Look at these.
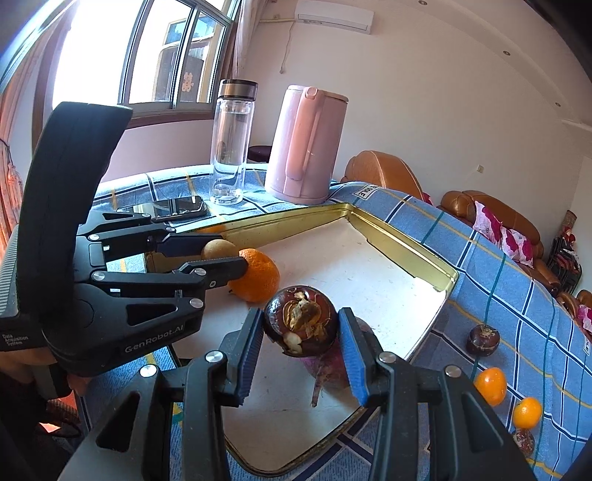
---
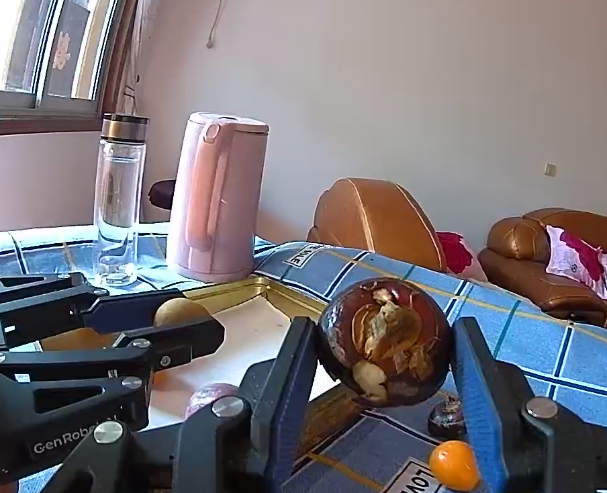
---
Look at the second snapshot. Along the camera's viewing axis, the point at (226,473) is 67 mm out.
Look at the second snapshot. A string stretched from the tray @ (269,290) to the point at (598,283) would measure 2338 mm.
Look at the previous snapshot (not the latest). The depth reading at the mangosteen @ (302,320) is 106 mm.
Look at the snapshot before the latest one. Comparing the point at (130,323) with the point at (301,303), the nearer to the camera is the point at (130,323).
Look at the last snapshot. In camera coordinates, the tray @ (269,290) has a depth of 491 mm.
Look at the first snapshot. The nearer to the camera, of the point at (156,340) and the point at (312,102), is the point at (156,340).
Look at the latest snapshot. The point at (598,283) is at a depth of 1997 mm.
